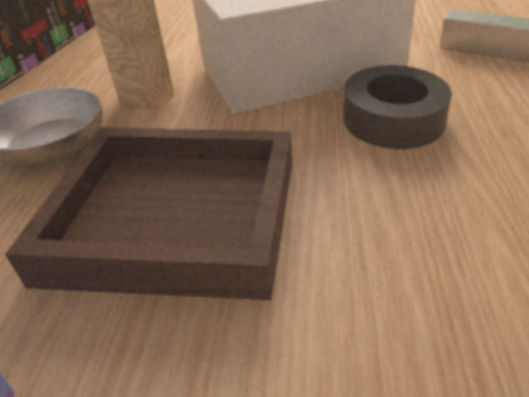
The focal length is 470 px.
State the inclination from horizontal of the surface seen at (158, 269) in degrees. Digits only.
90
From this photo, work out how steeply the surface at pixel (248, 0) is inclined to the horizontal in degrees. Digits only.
0
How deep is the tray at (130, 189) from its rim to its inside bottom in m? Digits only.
0.012
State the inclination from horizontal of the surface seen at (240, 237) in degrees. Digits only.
0
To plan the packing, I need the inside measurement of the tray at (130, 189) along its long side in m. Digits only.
0.077
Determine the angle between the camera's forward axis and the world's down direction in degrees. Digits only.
48
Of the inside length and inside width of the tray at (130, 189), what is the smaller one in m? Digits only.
0.064
